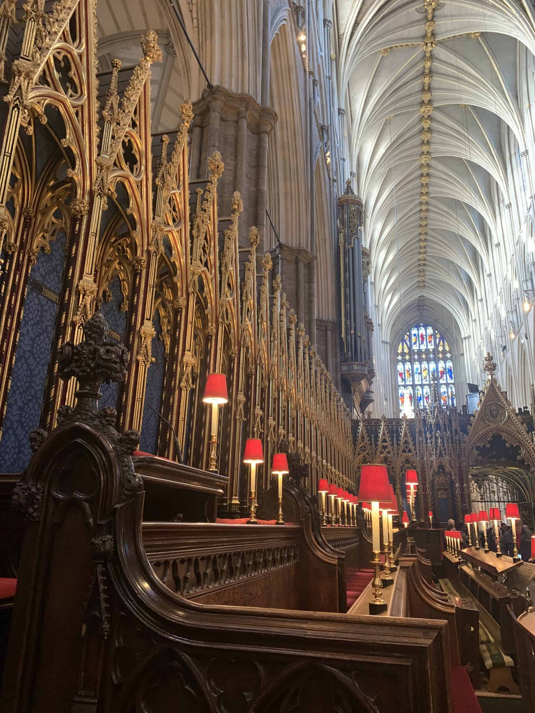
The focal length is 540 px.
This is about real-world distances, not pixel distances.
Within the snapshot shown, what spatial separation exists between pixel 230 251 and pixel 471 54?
2407 centimetres

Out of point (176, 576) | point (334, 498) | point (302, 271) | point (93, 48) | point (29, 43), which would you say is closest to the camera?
point (176, 576)

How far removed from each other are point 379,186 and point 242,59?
81.5 ft

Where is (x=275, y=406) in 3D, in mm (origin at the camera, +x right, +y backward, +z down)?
(130, -8266, 761)

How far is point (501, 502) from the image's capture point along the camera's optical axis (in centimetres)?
2212

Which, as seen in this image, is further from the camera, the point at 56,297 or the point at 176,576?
the point at 56,297

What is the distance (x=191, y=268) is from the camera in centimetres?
526

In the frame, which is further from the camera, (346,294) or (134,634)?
(346,294)

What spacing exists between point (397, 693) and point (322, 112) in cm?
1868

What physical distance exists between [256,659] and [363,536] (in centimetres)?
854

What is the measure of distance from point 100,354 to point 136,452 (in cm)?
122

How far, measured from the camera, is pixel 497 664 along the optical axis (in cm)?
461

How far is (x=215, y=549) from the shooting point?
2188 millimetres

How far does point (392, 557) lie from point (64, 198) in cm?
407

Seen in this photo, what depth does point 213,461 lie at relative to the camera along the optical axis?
4027 millimetres

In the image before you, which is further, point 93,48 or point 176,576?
point 93,48

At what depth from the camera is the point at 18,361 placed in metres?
5.16

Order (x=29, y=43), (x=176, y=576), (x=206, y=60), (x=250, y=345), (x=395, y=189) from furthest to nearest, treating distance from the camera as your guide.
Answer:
(x=395, y=189) → (x=206, y=60) → (x=250, y=345) → (x=29, y=43) → (x=176, y=576)

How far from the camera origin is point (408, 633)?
3.86ft

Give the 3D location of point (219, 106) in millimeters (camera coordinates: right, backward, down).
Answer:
(-765, -8602, -3979)

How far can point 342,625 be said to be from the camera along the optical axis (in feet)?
4.01

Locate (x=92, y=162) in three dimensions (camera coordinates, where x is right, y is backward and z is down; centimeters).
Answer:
(-123, -378, -136)

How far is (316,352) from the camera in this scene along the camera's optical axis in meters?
14.0
